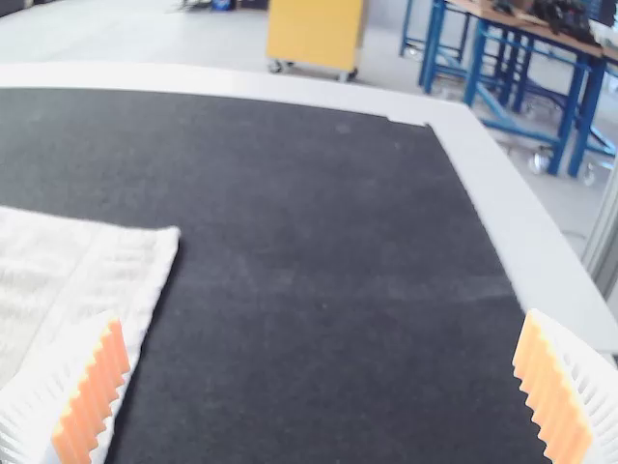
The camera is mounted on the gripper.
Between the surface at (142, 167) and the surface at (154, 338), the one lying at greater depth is the surface at (142, 167).
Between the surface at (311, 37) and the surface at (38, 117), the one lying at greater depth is the surface at (311, 37).
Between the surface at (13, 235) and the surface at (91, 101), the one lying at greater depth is the surface at (91, 101).
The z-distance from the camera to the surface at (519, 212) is 65.6 centimetres.
